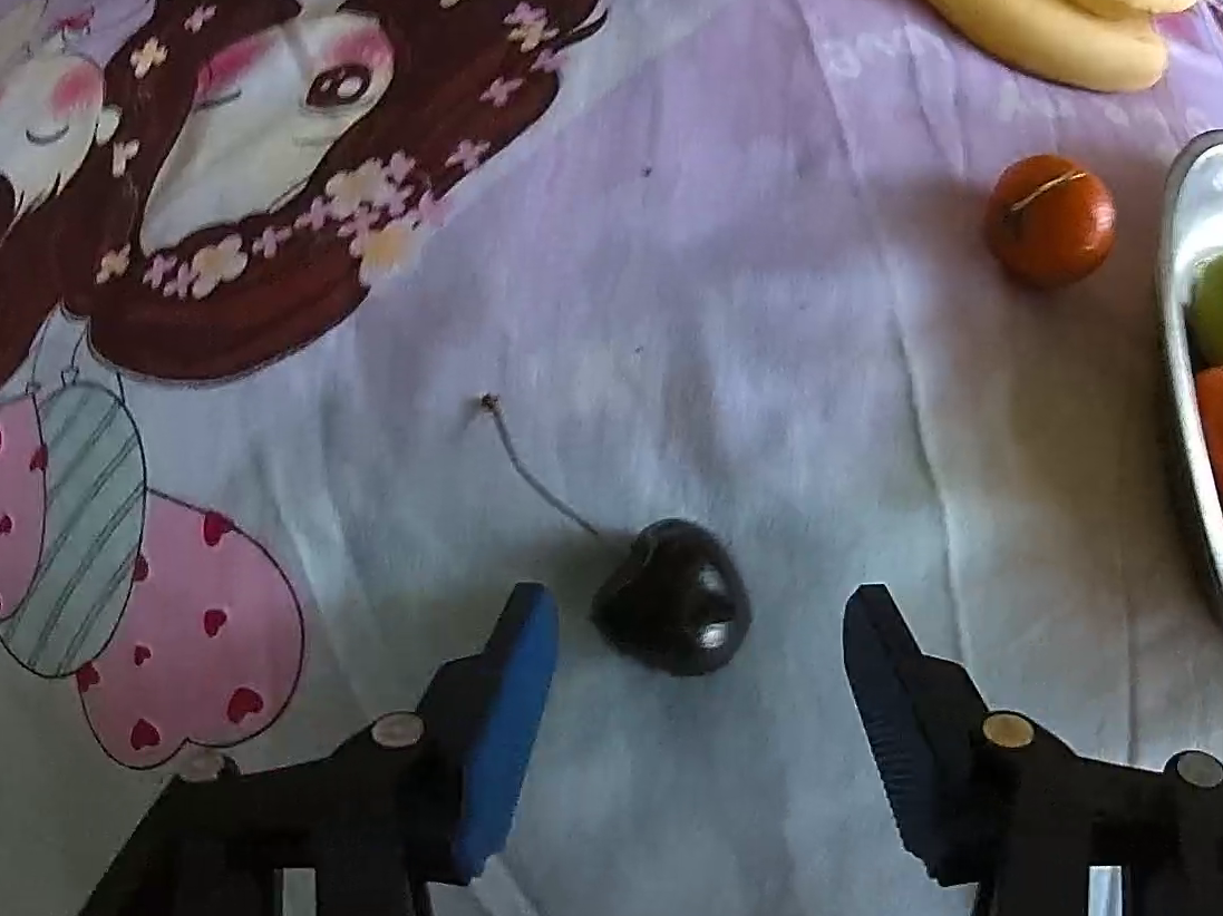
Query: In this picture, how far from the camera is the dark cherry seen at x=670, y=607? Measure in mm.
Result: 120 mm
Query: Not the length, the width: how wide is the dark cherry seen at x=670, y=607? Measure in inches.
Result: 1.1 in
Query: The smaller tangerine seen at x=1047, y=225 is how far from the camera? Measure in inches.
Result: 6.3 in
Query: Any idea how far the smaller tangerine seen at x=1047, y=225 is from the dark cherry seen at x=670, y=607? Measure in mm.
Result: 136 mm
